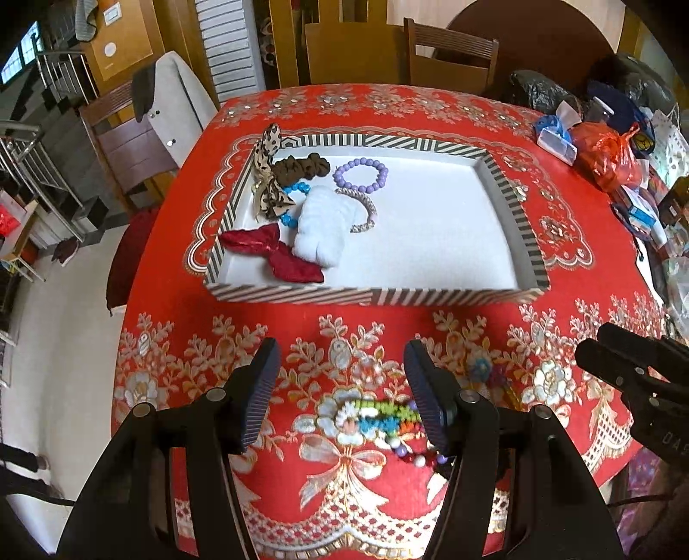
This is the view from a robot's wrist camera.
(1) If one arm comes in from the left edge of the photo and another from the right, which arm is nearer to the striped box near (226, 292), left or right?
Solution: left
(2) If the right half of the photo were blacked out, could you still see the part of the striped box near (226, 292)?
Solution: yes
